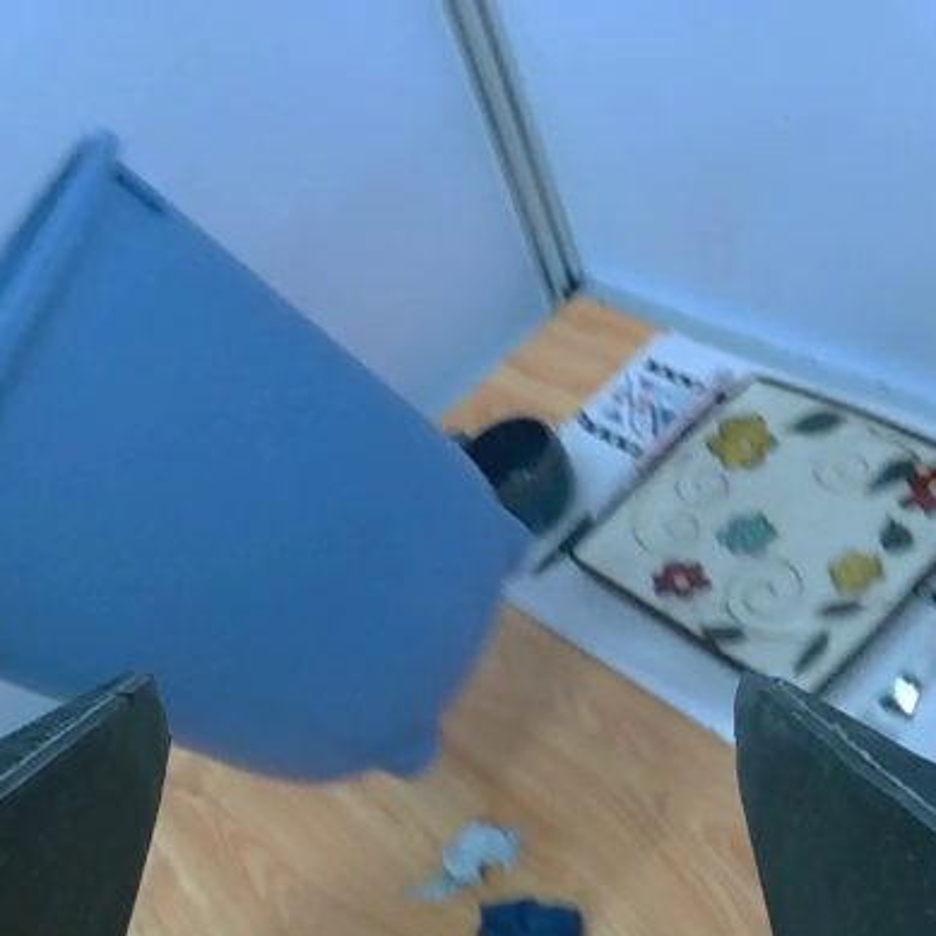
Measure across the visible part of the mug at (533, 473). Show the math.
Real size ~ 9.2 cm
Opposite edges: (496, 421), (566, 519)
Size in pixels = sqrt((566 - 496)**2 + (519 - 421)**2) = 120 px
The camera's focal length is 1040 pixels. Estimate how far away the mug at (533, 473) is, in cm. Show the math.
Distance from the camera = focal length * real size / size in pixels = 1040 * 9.2 / 120 = 79.7 cm
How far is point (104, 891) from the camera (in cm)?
12.3
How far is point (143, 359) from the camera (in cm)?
39.2
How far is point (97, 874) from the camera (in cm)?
12.1
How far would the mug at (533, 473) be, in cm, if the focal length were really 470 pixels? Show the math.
Distance from the camera = focal length * real size / size in pixels = 470 * 9.2 / 120 = 36.0 cm
